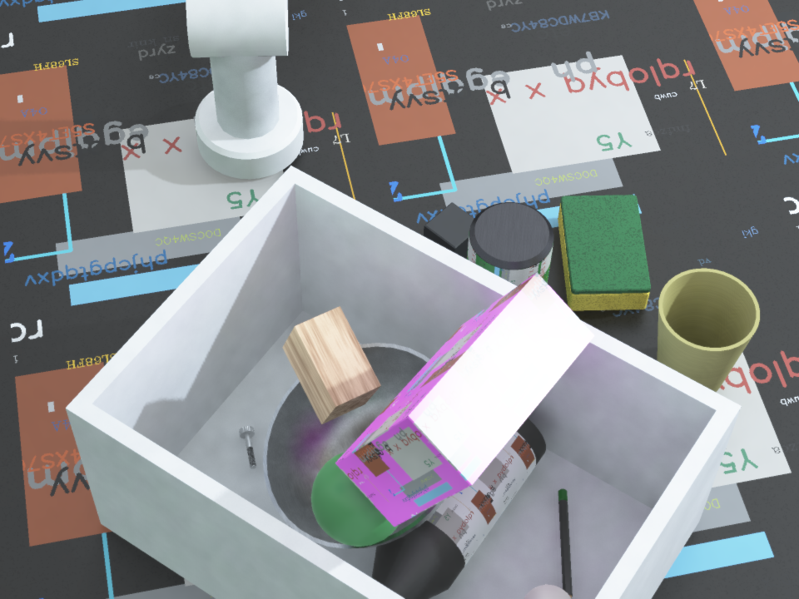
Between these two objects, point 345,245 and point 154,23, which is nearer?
point 345,245

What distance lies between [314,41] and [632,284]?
1.356ft

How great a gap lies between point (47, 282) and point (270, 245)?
24.5 centimetres

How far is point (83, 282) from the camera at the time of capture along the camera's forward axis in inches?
52.62

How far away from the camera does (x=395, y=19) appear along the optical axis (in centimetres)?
152.3

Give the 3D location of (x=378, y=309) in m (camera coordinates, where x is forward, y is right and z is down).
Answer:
(1.245, -0.017, 0.008)

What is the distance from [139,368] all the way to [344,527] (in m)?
0.185

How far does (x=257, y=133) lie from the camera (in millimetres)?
1383

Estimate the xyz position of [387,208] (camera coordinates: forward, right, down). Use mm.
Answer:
(1388, -11, -80)

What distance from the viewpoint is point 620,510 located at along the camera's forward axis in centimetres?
121.4

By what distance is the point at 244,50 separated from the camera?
1287 mm

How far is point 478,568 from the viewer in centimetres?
118.4

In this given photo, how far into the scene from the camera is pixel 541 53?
1.500m

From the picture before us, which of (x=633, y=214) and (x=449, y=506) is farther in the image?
(x=633, y=214)

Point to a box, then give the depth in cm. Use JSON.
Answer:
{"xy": [465, 402], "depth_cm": 99.1}

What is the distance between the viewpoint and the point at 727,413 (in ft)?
3.515

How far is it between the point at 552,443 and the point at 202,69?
1.684 ft

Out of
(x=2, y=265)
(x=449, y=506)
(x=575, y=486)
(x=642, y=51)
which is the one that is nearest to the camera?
(x=449, y=506)

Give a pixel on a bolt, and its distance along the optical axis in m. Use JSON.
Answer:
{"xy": [247, 436], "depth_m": 1.238}
